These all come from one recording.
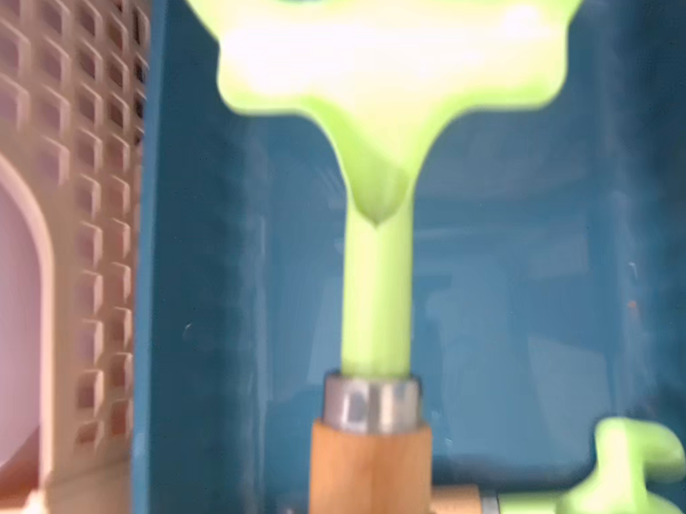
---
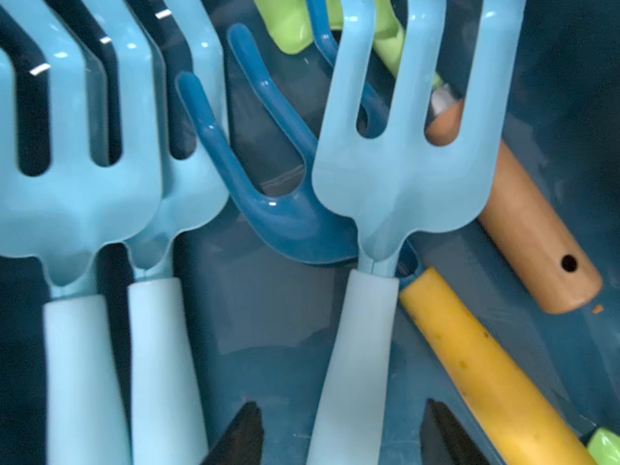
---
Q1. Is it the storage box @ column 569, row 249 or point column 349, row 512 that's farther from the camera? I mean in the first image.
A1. When the storage box @ column 569, row 249 and point column 349, row 512 are compared by camera distance, the farther is the storage box @ column 569, row 249.

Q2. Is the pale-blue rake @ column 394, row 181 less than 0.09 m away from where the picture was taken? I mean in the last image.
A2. No.

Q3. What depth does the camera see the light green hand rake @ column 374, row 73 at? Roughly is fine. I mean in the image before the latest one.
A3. From where the picture was taken, the light green hand rake @ column 374, row 73 is about 0.09 m away.

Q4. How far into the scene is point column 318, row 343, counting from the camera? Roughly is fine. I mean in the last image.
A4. The camera sees point column 318, row 343 at a depth of 0.14 m.

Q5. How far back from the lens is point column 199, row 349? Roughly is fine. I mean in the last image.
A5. The z-distance from the camera to point column 199, row 349 is 0.14 m.

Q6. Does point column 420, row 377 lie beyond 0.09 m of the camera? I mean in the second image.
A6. Yes.

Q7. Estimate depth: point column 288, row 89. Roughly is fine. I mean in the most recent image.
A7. The camera sees point column 288, row 89 at a depth of 0.15 m.

